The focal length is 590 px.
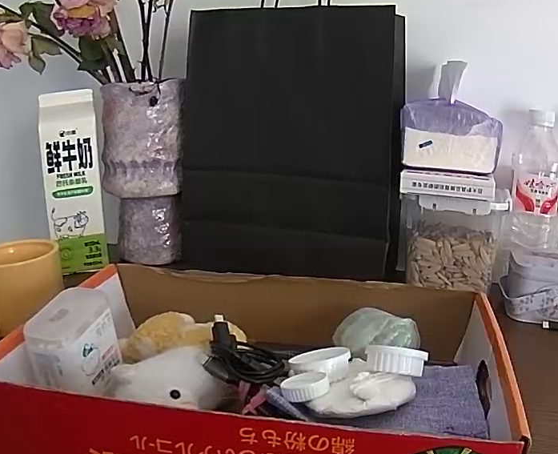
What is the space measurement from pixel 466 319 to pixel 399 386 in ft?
0.502

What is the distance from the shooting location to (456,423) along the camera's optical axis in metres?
0.330

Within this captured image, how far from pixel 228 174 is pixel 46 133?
23.0cm

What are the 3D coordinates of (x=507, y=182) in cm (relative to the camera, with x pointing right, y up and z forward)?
(27.2, 6.2, 68.3)

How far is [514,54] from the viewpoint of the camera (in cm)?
66.8

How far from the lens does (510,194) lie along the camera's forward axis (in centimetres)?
67.5

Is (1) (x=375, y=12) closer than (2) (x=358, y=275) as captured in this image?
Yes

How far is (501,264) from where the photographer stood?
65.5cm

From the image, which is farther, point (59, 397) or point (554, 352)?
point (554, 352)

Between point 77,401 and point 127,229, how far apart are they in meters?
0.484

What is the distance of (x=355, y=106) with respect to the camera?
0.634 metres

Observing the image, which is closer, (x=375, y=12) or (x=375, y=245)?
(x=375, y=12)

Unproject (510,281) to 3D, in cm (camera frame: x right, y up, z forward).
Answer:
(25.0, -5.2, 61.1)

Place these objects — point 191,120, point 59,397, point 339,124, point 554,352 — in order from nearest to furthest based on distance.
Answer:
point 59,397 < point 554,352 < point 339,124 < point 191,120

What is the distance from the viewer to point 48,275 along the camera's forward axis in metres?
0.555

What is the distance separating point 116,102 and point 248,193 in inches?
7.96

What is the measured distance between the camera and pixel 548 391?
44.8 cm

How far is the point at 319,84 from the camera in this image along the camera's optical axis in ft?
2.129

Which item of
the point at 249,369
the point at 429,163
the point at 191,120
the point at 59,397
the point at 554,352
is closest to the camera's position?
the point at 59,397

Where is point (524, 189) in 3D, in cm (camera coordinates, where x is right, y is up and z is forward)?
(28.2, 5.3, 65.1)

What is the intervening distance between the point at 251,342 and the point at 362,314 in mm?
113

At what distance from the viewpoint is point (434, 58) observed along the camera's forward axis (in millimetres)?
701

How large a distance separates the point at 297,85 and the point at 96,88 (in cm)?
35.6
